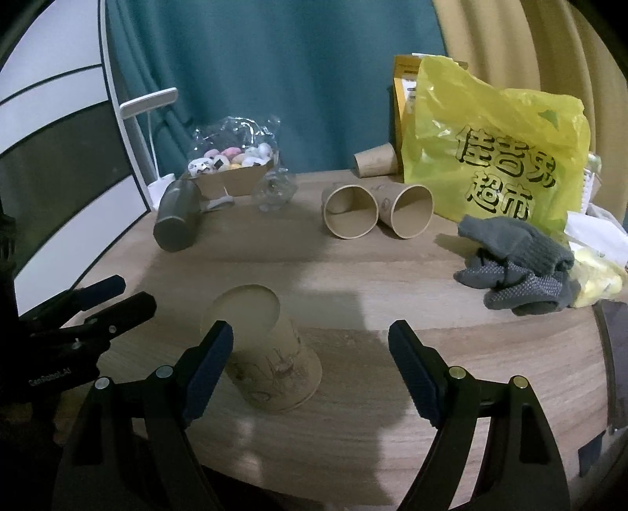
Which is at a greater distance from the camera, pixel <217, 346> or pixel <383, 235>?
Pixel <383, 235>.
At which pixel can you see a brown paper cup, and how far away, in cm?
<267, 345>, 12 centimetres
